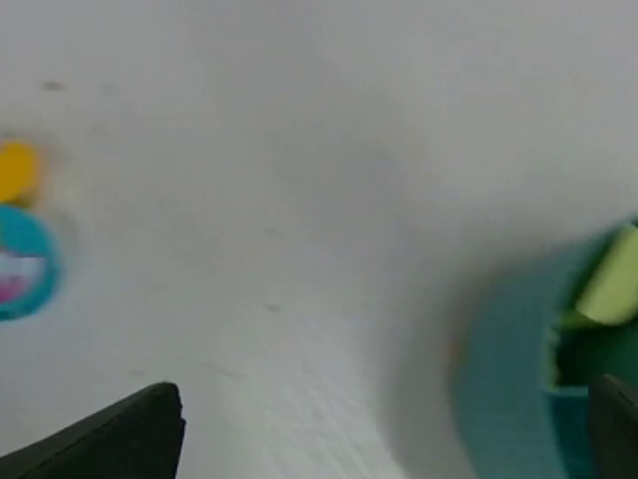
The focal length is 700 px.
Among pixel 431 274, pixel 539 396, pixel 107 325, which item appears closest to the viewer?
pixel 539 396

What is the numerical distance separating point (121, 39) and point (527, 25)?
21.7 centimetres

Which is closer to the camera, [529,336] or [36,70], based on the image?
[529,336]

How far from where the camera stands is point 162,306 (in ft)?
1.002

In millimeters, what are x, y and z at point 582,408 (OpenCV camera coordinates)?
(98, 63, 248)

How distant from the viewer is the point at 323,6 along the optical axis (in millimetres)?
360

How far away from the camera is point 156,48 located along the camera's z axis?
33.2 centimetres

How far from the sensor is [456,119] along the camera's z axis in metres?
0.368

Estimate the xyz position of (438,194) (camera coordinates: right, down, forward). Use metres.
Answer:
(0.061, -0.023, 0.354)

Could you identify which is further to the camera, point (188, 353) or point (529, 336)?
point (188, 353)

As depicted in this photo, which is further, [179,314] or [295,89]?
[295,89]

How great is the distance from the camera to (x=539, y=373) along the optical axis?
0.242m

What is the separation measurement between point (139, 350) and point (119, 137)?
0.092 metres

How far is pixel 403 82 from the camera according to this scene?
36.4 centimetres

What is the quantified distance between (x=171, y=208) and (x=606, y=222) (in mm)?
234

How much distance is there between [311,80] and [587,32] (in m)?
0.177

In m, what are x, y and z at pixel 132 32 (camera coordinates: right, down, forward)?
(-0.081, -0.090, 0.330)

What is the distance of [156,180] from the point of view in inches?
12.50

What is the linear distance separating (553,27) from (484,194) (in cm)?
11.6

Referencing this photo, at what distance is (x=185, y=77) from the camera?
332mm

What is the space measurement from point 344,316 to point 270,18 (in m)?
0.147

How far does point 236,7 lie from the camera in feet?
1.139

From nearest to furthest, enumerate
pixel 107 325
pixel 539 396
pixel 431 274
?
pixel 539 396, pixel 107 325, pixel 431 274
